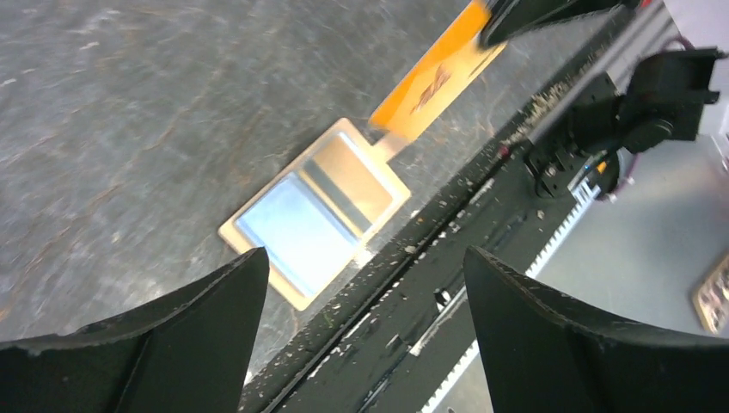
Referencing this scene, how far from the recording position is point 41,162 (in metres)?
0.270

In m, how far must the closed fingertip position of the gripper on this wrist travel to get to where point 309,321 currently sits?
0.217

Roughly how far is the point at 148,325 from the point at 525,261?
431 mm

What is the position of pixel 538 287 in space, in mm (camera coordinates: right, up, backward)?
(45, -21, -99)

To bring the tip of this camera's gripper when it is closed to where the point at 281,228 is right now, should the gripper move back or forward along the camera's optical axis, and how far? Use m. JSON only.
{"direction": "forward", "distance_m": 0.178}

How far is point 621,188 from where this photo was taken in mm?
507

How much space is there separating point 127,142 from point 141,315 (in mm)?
265

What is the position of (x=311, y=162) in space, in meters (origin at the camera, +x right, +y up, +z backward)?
(-0.054, 0.042, -0.342)

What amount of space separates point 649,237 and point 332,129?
0.489 meters

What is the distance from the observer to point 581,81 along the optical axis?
19.77 inches

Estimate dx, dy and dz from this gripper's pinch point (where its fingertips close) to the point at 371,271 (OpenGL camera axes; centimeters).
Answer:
(0.3, -4.5, -22.4)

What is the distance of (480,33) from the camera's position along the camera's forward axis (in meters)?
0.205

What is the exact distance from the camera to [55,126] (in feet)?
0.898

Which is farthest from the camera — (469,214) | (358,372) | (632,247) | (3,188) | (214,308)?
(632,247)

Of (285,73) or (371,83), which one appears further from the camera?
(371,83)

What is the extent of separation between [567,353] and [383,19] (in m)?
0.388

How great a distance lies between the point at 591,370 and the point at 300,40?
1.175 ft

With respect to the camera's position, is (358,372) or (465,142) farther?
(465,142)

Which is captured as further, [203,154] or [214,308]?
[203,154]

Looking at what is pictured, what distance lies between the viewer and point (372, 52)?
37.9 cm

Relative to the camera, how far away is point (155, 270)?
294 mm

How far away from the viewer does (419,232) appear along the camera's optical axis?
1.306ft

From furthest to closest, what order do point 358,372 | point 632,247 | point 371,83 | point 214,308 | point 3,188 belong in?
point 632,247 → point 371,83 → point 358,372 → point 3,188 → point 214,308

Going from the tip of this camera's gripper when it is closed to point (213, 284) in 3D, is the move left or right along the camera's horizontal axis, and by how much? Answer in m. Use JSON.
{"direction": "left", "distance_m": 0.040}

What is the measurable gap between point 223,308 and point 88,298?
250 millimetres

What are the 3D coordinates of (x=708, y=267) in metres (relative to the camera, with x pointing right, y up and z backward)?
(0.536, -0.093, -0.585)

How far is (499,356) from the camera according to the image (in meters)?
0.107
